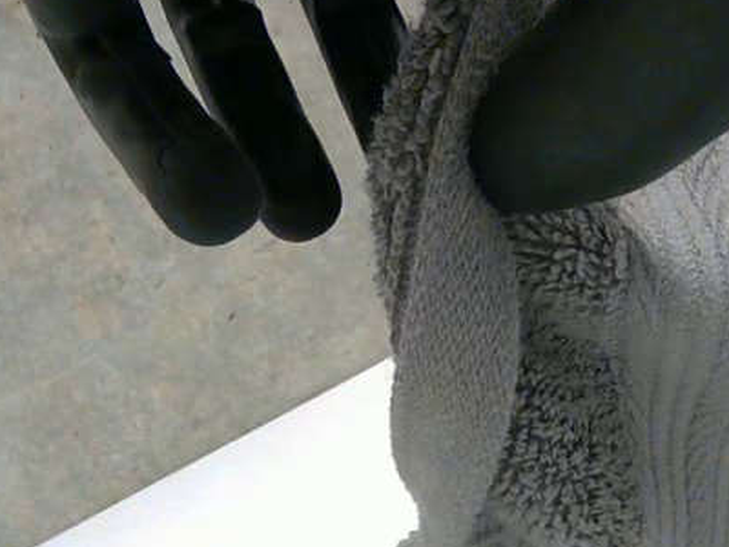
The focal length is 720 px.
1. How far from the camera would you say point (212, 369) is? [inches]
25.2 in
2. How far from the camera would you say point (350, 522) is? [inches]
16.5 in
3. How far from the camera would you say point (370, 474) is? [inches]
18.3 in
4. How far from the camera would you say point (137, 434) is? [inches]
24.8 in
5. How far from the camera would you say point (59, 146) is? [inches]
23.4 in
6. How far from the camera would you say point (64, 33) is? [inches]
4.9 in
